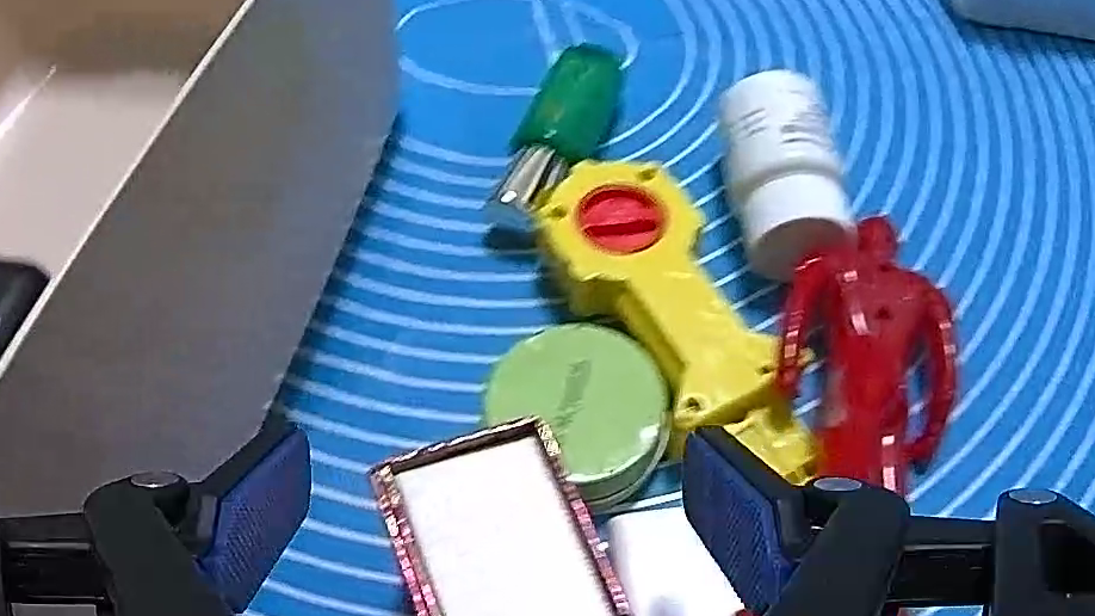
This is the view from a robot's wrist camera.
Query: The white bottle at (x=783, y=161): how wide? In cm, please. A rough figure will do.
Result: Roughly 4 cm.
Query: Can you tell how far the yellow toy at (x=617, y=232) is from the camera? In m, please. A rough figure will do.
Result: Roughly 0.26 m.
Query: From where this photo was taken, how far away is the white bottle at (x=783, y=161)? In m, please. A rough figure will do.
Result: Roughly 0.26 m.
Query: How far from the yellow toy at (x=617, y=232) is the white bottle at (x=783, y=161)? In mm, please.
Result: Roughly 55 mm.
